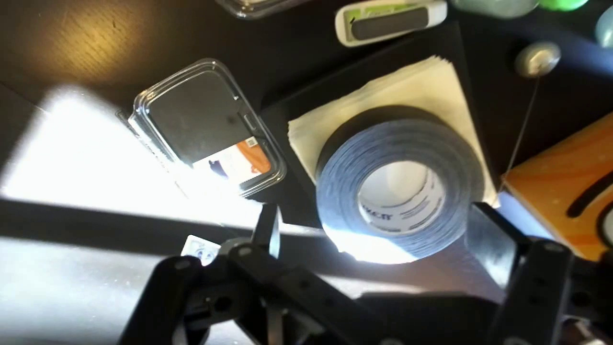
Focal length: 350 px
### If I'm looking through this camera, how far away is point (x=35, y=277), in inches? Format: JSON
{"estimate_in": 21.5}

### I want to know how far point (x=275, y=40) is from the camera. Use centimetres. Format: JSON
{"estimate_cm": 37.7}

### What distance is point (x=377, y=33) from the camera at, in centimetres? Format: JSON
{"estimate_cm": 32.6}

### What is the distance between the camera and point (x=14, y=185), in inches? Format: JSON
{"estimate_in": 18.3}

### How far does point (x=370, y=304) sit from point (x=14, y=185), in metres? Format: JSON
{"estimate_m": 0.551}

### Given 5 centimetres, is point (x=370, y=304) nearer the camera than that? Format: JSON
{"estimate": false}

